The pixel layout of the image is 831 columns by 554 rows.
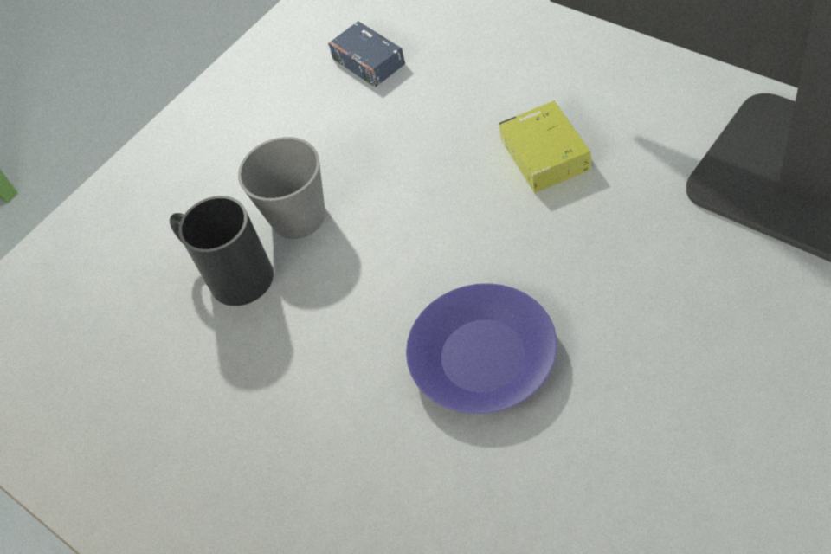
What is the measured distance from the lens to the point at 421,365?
0.97m

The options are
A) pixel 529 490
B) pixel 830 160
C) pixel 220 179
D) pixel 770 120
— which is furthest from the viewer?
pixel 220 179

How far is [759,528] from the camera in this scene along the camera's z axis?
2.781ft

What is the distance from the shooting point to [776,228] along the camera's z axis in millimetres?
1001

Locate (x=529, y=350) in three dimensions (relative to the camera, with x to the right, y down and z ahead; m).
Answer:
(0.107, 0.069, 0.972)

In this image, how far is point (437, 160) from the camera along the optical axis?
44.71 inches

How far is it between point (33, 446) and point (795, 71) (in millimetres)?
806

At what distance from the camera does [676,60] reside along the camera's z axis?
1.17 meters

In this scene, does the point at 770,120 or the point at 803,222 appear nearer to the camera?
the point at 803,222

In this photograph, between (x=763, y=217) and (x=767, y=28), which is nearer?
(x=767, y=28)

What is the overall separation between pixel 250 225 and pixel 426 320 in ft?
0.65

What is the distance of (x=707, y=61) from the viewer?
115.6 centimetres

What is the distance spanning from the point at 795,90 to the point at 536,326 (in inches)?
16.10

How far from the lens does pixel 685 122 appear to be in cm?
111.0

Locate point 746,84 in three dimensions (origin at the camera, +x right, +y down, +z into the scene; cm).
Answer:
(36.3, -21.1, 112.8)

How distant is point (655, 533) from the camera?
85.9cm

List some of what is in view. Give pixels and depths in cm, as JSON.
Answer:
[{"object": "mug", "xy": [231, 262], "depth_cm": 100.8}, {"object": "box", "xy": [544, 146], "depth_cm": 108.3}]

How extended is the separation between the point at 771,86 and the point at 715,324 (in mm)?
314
